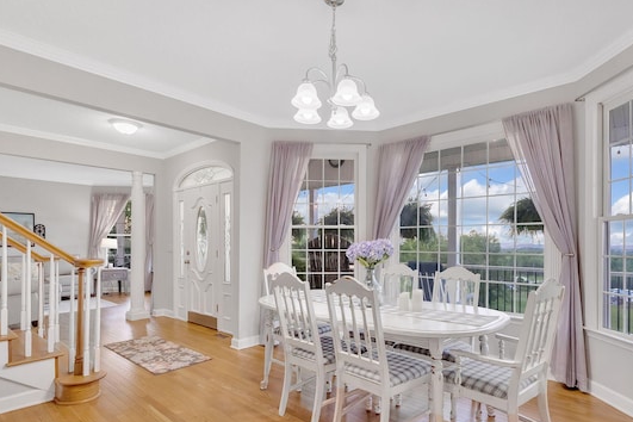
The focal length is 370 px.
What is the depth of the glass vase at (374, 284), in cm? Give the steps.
Edges: (368, 268), (380, 304)
Physical size ≈ 30.2 cm
Apparent size = √((380 - 368)² + (304 - 268)²) = 38 px
Depth = focal length · physical size / apparent size = 370 · 30.2 / 38 = 294.1 cm
